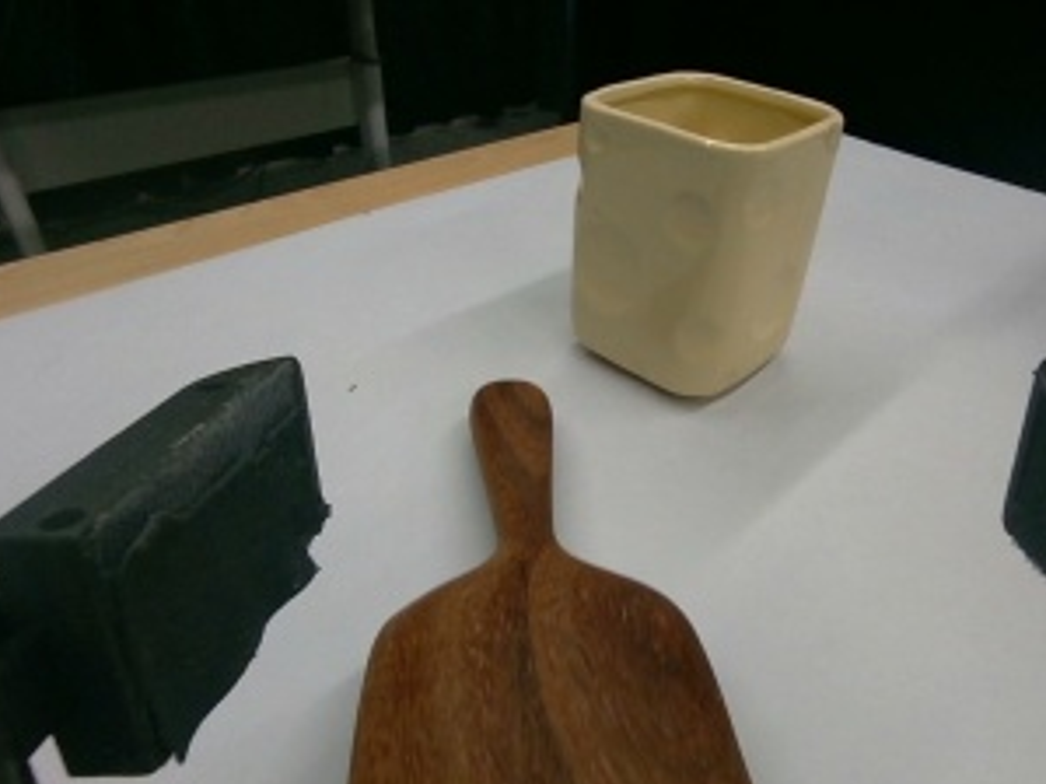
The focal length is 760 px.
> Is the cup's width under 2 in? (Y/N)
N
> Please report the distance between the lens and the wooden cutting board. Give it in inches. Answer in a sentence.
The wooden cutting board has a depth from the camera of 6.1 in.
